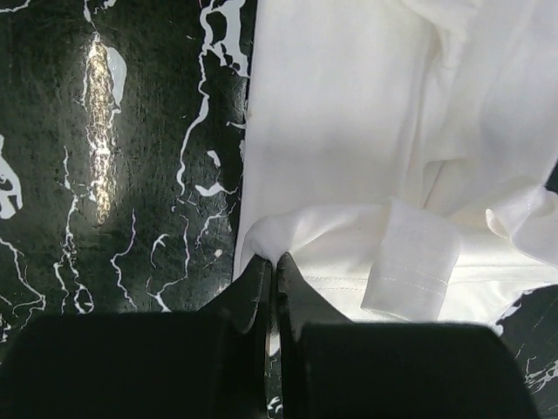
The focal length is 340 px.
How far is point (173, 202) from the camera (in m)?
0.205
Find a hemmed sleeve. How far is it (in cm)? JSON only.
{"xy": [410, 262], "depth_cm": 15.0}
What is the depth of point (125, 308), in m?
0.239
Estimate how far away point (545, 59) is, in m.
0.199
